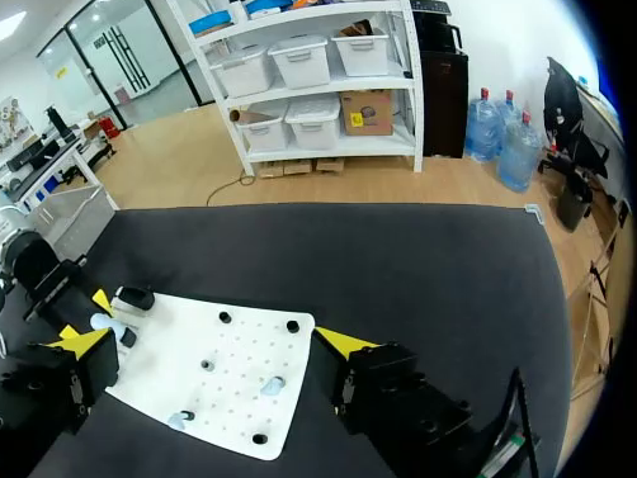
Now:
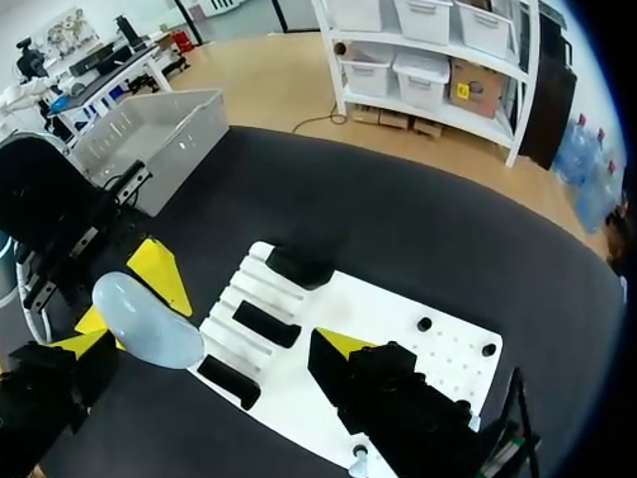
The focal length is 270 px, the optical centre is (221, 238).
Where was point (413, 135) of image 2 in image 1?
[317, 176]
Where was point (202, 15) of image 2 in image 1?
[127, 98]
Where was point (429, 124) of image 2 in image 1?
[331, 161]
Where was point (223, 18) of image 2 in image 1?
[145, 99]
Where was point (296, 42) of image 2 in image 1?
[209, 113]
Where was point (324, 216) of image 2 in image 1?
[162, 262]
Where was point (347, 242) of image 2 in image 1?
[175, 276]
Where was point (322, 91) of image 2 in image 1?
[233, 157]
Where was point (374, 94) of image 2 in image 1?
[275, 149]
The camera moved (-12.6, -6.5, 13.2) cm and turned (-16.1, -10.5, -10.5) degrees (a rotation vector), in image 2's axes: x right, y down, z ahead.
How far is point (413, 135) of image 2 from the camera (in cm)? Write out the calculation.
In image 1: (317, 176)
Lens distortion: too large to triangulate
Estimated depth: about 116.9 cm
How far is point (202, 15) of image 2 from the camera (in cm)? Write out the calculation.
In image 1: (127, 98)
Lens distortion: too large to triangulate
Estimated depth: about 302.0 cm
